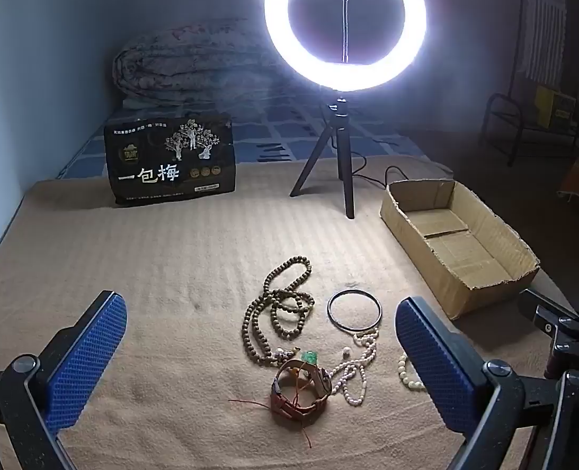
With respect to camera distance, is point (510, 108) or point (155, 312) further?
point (510, 108)

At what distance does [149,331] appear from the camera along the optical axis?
1.176 ft

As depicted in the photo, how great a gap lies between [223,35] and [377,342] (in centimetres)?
114.5

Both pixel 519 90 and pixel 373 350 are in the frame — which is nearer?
pixel 373 350

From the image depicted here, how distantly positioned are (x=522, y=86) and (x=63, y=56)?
2.364 meters

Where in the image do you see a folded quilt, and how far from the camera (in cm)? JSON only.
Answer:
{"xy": [177, 60], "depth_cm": 103.3}

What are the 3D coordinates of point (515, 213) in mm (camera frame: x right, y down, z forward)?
(1046, -72, 1243)

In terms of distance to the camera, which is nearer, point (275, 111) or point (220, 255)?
point (220, 255)

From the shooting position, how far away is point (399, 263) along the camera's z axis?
481mm

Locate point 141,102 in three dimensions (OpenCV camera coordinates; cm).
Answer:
(-56.3, -50.0, 108.2)

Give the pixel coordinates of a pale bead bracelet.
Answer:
(405, 375)

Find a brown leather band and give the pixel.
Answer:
[302,392]

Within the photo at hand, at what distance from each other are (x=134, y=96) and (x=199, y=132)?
0.743 metres

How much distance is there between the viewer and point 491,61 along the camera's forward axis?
165.8 cm

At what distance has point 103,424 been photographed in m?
0.254

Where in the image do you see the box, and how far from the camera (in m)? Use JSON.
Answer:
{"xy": [458, 240], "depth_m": 0.523}

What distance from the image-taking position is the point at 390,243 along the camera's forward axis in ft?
1.705

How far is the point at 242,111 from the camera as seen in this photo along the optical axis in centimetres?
108.6

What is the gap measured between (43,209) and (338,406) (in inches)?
24.87

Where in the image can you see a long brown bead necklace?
[277,308]

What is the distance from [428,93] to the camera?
5.842 feet

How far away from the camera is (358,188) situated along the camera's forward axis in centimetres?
66.0

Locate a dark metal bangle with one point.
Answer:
(355, 308)
